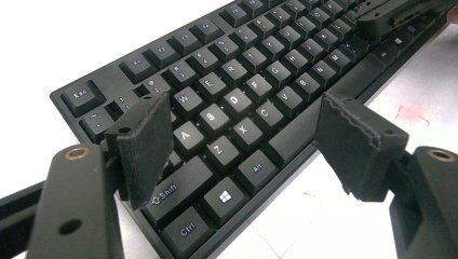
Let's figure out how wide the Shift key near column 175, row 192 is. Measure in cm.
1.8 cm
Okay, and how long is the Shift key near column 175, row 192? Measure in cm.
3.8 cm
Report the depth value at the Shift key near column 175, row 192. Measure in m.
0.118 m
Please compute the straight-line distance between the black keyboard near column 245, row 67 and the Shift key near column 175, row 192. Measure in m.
0.095 m
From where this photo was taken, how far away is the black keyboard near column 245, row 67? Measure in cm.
16.2 cm
